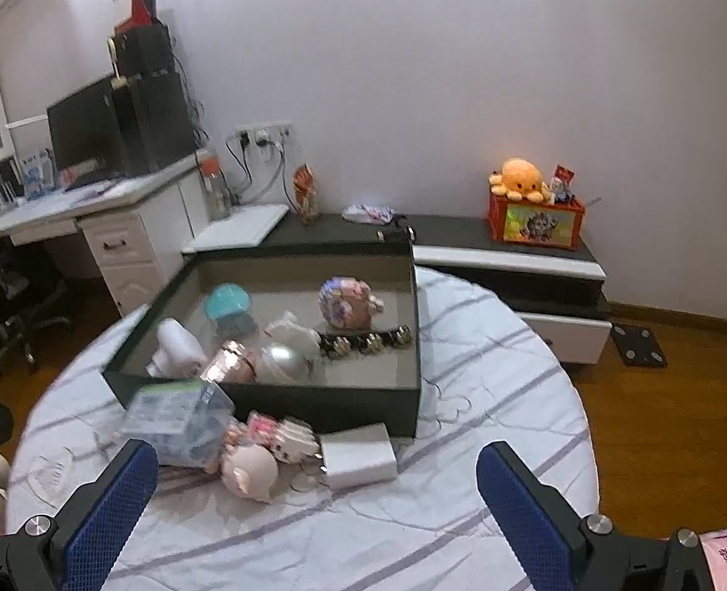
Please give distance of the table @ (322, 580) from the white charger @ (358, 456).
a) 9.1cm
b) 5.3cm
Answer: a
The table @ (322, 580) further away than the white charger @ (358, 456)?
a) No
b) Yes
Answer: a
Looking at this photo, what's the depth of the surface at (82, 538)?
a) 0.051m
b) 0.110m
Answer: a
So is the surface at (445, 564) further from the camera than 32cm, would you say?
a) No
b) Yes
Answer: a
